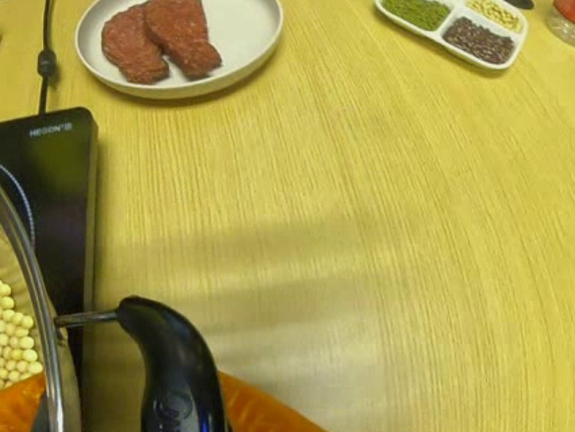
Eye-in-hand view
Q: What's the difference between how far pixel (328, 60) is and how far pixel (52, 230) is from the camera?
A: 5.9 inches
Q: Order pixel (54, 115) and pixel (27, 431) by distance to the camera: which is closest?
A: pixel (27, 431)
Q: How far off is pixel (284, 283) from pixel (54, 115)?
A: 8.4 inches
